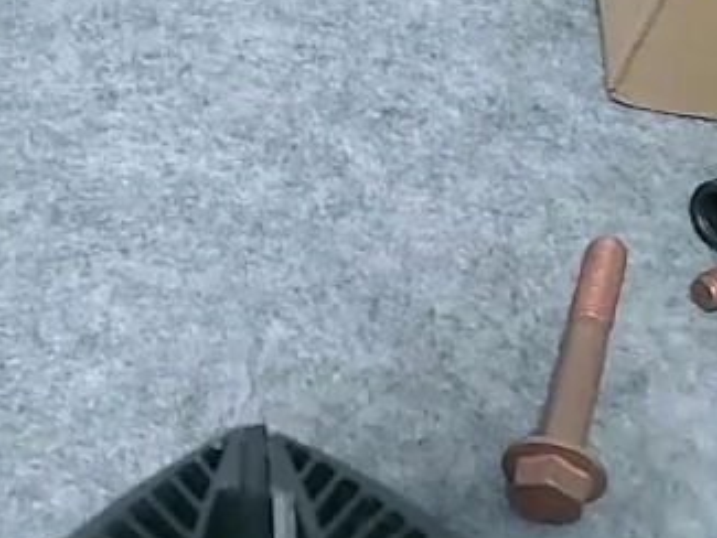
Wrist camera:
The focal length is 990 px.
the spot at pixel (669, 245) camera distance	25.2 cm.
distance camera to the spot at pixel (453, 325)	22.6 cm.
camera-to-spot at pixel (645, 195) distance	26.0 cm.
the spot at pixel (521, 380) compared to the spot at pixel (554, 173), nearer	The spot at pixel (521, 380).
direct distance the spot at pixel (554, 173)–the spot at pixel (645, 195)	2.4 cm.
sensor-to-spot at pixel (669, 192) distance	26.2 cm.
measured depth of the spot at pixel (656, 375)	22.8 cm.
